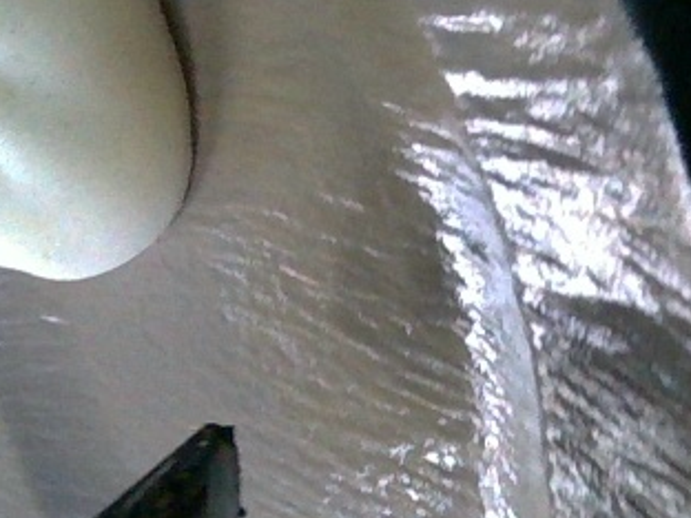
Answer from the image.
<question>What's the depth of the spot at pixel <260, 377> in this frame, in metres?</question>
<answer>Along the camera's viewing axis, the spot at pixel <260, 377> is 0.144m out.</answer>
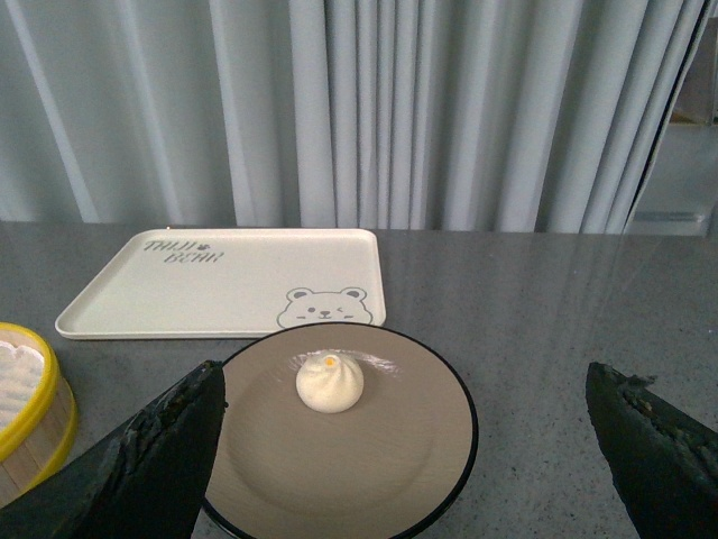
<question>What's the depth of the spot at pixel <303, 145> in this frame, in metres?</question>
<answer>Along the camera's viewing axis, the spot at pixel <303, 145> is 0.684m out.</answer>
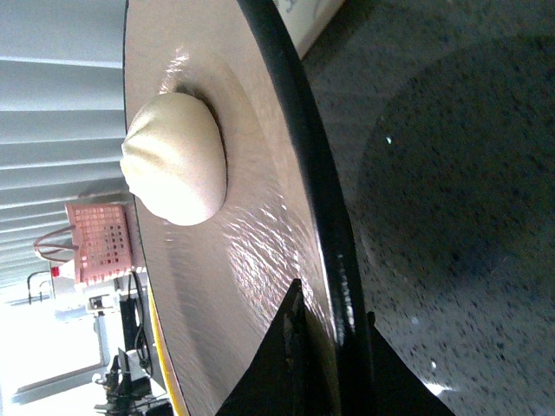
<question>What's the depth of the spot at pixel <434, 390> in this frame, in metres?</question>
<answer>Along the camera's viewing axis, the spot at pixel <434, 390> is 0.155m out.</answer>
